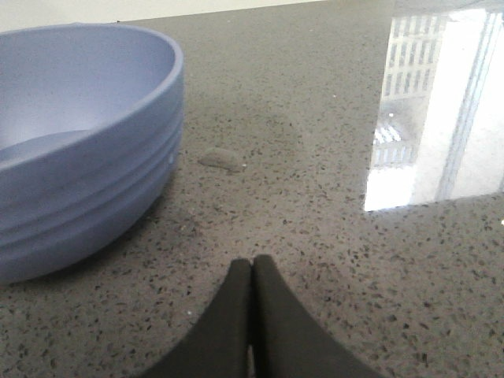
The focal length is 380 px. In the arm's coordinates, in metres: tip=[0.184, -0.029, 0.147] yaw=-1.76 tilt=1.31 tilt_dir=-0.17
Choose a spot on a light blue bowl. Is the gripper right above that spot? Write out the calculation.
Light blue bowl: pixel (91, 94)
Going straight down, the gripper lands at: (266, 344)
Offset right in the picture ≈ -0.090 m
Offset up in the picture ≈ 0.133 m
Picture right, in the arm's axes = (cos(yaw), sin(yaw)) = (cos(-1.76), sin(-1.76)) = (-0.188, -0.982)
Picture up, in the arm's axes = (-sin(yaw), cos(yaw)) = (0.982, -0.188)
Move = offset right × picture right + offset up × picture up = -0.090 × (-0.188, -0.982) + 0.133 × (0.982, -0.188) = (0.148, 0.063) m
New position = tip + move = (0.184, -0.029) + (0.148, 0.063) = (0.332, 0.034) m
Distance to move = √(0.148² + 0.063²) = 0.161 m
Lined up (within 0.02 m)? 0.161 ≥ 0.02, so no
